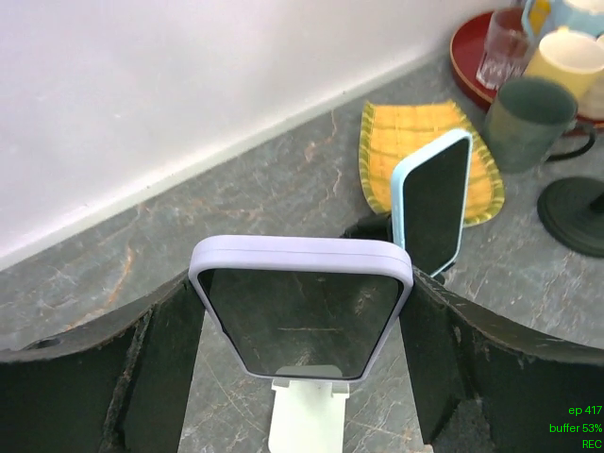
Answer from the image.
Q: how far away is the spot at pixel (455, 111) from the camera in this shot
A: Roughly 50.6 cm
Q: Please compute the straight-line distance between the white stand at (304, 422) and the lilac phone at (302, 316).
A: Roughly 23.6 cm
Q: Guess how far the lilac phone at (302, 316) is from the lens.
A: Roughly 14.5 cm
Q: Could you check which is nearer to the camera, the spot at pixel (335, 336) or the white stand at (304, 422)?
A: The spot at pixel (335, 336)
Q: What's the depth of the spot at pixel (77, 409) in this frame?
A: Roughly 6.3 cm
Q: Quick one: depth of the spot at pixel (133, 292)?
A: Roughly 41.3 cm
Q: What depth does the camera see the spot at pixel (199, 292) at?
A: Roughly 12.8 cm
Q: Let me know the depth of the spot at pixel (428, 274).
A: Roughly 36.1 cm
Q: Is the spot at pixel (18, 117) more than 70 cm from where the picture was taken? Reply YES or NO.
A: NO
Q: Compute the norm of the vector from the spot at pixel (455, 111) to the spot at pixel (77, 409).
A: Roughly 54.0 cm
